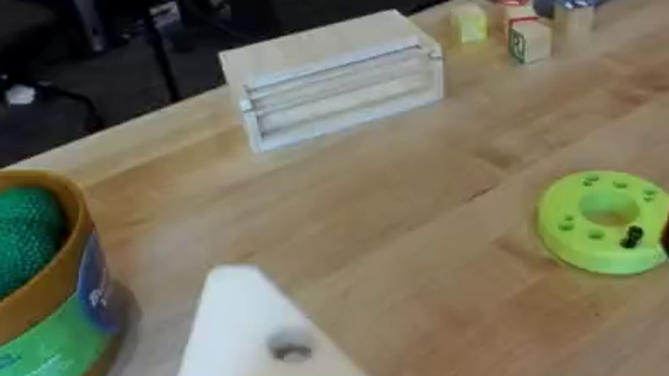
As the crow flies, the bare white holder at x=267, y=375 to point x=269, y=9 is 1552 millimeters.
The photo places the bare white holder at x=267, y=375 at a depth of 152 millimeters.
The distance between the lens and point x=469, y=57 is 638 millimeters.
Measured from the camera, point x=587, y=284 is 375 millimeters away.
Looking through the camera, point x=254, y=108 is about 535 millimeters away.
